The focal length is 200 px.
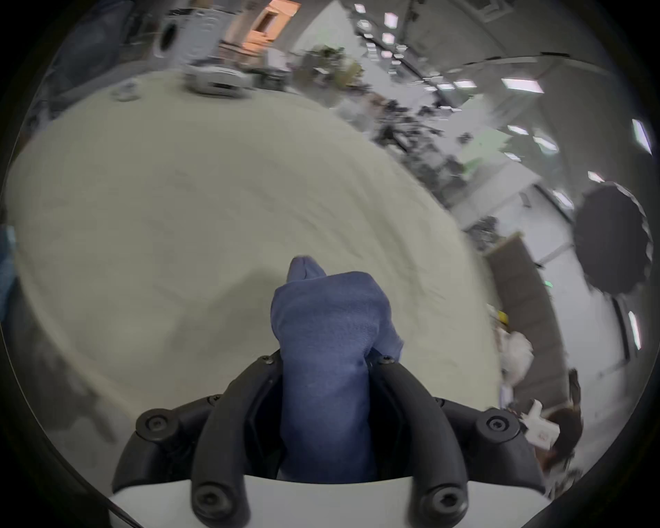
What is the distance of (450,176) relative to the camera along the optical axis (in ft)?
11.814

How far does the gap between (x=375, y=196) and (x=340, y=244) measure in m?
0.260

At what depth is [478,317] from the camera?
21.96 inches

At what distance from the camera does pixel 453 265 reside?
0.615 meters

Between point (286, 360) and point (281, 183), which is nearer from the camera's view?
point (286, 360)

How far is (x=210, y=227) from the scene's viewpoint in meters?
0.211

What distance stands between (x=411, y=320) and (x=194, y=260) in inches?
13.81

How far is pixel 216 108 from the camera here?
34.8cm

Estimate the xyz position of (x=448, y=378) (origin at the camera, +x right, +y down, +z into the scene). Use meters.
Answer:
(0.248, 0.239, 0.316)

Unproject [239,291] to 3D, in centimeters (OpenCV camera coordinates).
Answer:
(-9.8, 2.9, 19.7)

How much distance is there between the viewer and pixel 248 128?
0.367 m

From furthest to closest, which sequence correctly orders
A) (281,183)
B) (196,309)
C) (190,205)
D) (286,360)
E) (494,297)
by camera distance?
(494,297)
(281,183)
(190,205)
(196,309)
(286,360)

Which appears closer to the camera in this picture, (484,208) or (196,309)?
(196,309)

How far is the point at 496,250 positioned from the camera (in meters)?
1.103

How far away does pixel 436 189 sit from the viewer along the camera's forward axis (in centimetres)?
381.5

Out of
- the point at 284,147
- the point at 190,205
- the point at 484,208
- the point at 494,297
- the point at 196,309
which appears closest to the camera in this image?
the point at 196,309

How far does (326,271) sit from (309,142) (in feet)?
1.336

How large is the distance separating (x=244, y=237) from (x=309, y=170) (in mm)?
244

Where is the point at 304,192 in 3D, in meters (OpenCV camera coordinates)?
(-0.047, -0.132, 0.344)

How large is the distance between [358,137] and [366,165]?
328 millimetres

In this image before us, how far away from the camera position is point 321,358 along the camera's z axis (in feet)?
0.275

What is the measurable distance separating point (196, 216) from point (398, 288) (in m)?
0.351

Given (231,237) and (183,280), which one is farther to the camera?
(231,237)
